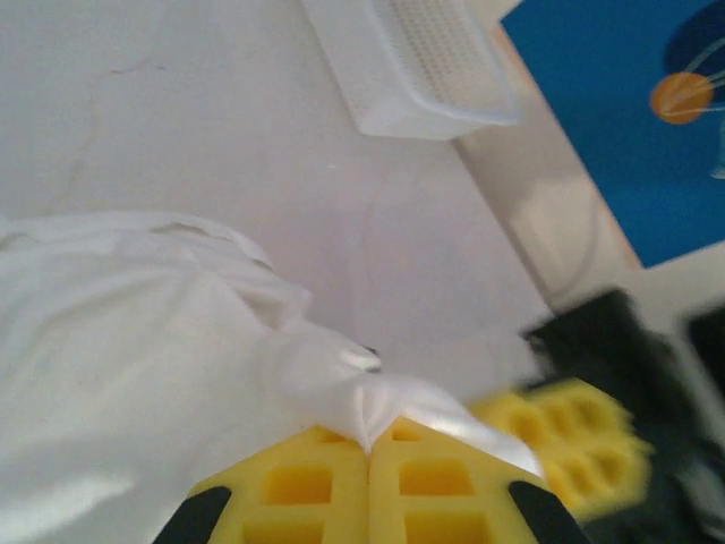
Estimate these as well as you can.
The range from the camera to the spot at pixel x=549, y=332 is 21 centimeters.
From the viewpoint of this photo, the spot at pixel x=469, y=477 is 7 centimeters away.
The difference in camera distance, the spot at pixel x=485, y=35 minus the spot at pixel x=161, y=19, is 26 centimeters.
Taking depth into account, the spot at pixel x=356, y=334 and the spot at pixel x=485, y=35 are 51 centimeters apart.
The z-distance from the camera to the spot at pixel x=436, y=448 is 7 centimeters.
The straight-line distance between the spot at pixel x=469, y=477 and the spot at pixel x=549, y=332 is 15 centimeters.
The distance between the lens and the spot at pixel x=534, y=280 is 72 centimeters.
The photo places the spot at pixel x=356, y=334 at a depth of 40 centimeters.
